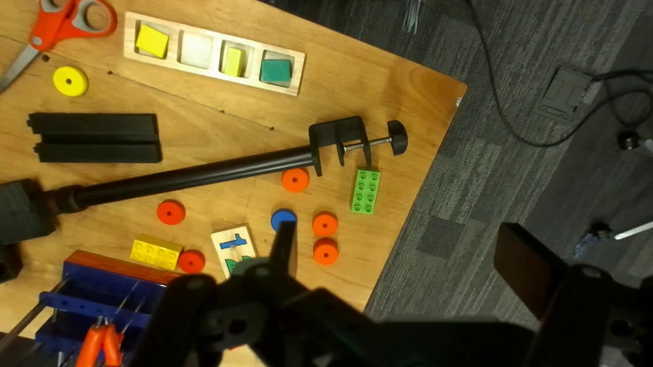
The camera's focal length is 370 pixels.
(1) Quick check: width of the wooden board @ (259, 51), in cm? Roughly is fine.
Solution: around 5 cm
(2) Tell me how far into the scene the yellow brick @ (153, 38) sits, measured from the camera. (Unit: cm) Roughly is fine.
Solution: around 45 cm
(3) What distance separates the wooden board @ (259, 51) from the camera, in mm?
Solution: around 464 mm
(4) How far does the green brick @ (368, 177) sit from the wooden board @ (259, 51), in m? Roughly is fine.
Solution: around 0.22 m
